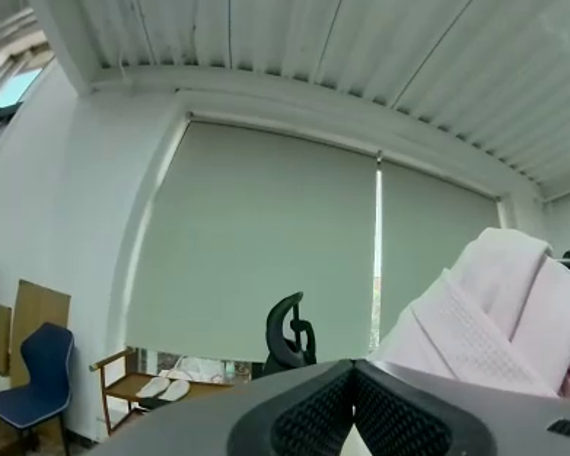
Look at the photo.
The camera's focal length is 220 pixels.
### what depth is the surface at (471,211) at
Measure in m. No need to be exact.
1.9

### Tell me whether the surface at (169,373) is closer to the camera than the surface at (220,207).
Yes

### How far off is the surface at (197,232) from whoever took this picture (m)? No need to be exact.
1.6

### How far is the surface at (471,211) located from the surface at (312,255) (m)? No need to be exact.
1.9

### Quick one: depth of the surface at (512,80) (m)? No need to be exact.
1.0

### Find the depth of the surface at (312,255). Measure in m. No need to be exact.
1.6

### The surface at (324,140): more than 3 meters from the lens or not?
No

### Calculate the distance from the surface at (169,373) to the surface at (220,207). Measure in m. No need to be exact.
1.2

